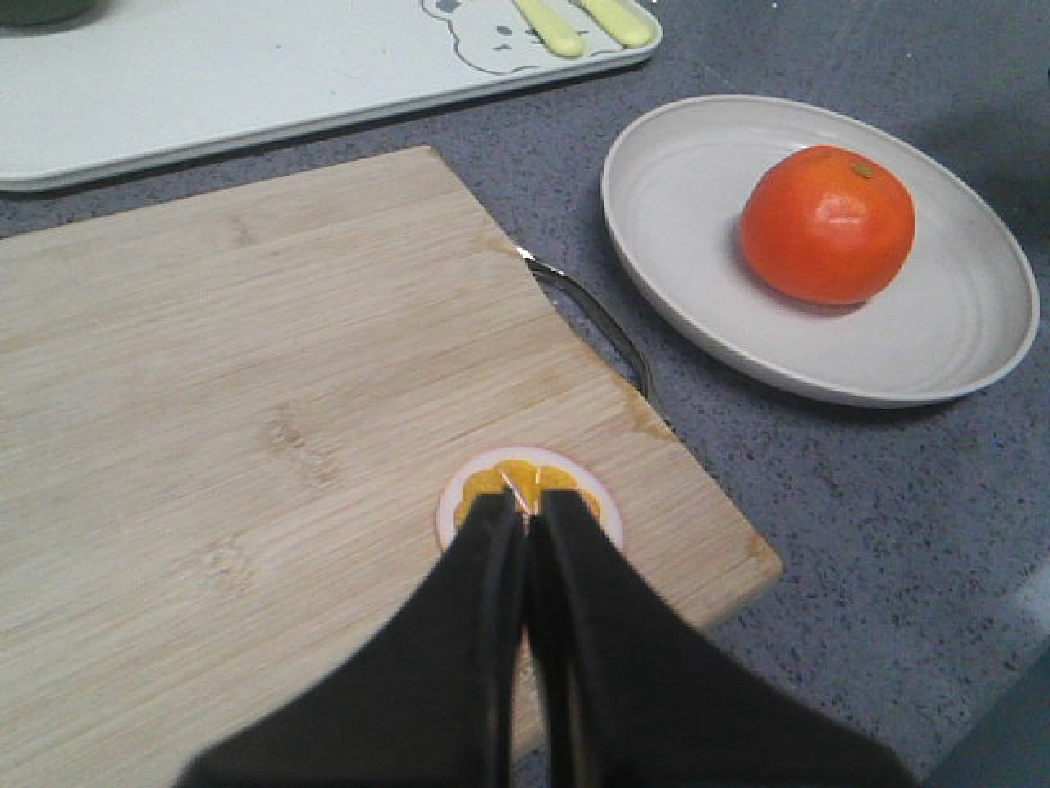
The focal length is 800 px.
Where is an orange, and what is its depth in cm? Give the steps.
Location: (829, 217)
Edge pixels: (753, 189), (902, 263)
Apparent size = sqrt((902 - 753)^2 + (263 - 189)^2) = 166 px
Actual size ≈ 6.9 cm
Depth = focal length * actual size / apparent size = 800 * 6.9 / 166 = 33.3 cm
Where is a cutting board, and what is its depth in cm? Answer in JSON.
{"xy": [253, 376], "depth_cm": 27.4}
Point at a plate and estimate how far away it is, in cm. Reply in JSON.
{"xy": [954, 324], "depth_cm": 37.3}
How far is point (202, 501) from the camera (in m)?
0.243
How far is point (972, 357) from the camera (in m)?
0.354
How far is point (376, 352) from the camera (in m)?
0.289
